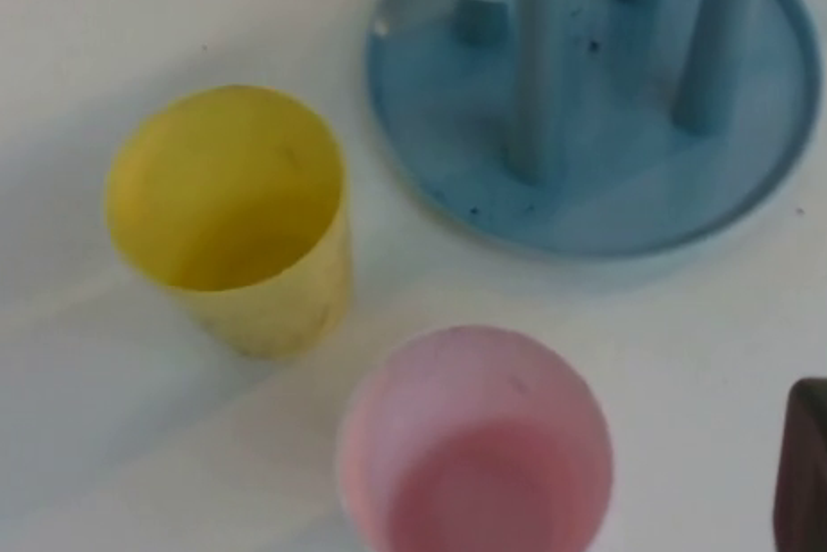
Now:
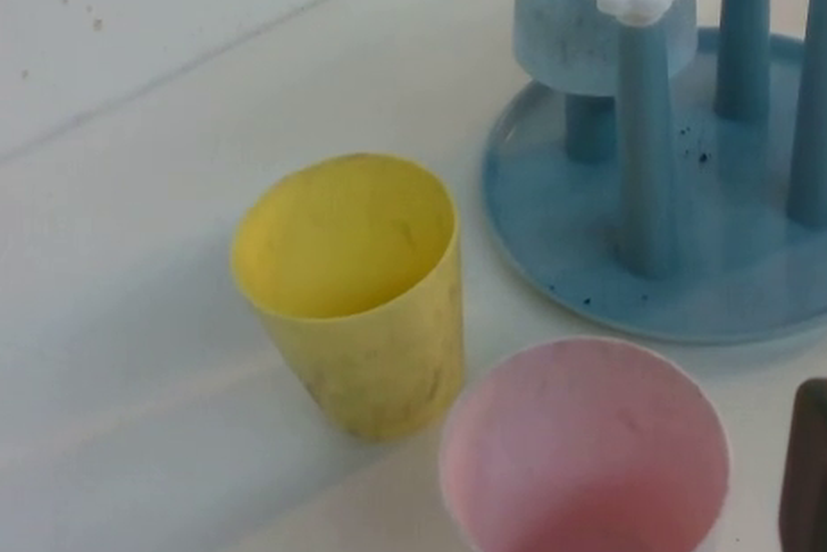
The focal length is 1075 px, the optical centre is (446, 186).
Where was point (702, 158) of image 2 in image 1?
[592, 46]
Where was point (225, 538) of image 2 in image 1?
[116, 461]
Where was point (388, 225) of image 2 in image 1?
[272, 153]
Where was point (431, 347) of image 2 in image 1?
[320, 293]
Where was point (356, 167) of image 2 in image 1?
[236, 99]
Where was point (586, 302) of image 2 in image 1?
[473, 212]
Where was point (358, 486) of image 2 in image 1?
[247, 407]
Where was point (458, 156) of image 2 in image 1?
[341, 31]
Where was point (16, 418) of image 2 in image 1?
out of view
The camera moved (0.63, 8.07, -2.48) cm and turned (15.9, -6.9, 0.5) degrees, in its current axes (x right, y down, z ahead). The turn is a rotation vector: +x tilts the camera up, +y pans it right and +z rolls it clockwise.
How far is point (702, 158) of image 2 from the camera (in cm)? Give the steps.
Match in image 1: (592, 46)
Lens distortion: small
Without the rotation = (592, 46) rotated by (-15.9, 6.9, -0.5) degrees = (728, 345)
Parallax in y = 345 - 158 = 187 px
Pixels from centre = 345 - 186 = 159 px
Depth = (focal length * move down - pixels from centre * move ahead) / parallax = (1075 * 8.07 - 159 * (-2.48)) / 187 = (8675.25 - (-394.32)) / 187 = 9069.57 / 187 = 48.5 cm
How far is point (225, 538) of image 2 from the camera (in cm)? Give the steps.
Match in image 1: (116, 461)
Lens distortion: small
Without the rotation = (116, 461) rotated by (-15.9, 6.9, -0.5) degrees = (228, 801)
Parallax in y = 801 - 538 = 263 px
Pixels from centre = 801 - 186 = 615 px
Depth = (focal length * move down - pixels from centre * move ahead) / parallax = (1075 * 8.07 - 615 * (-2.48)) / 263 = (8675.25 - (-1525.2)) / 263 = 10200.45 / 263 = 38.8 cm
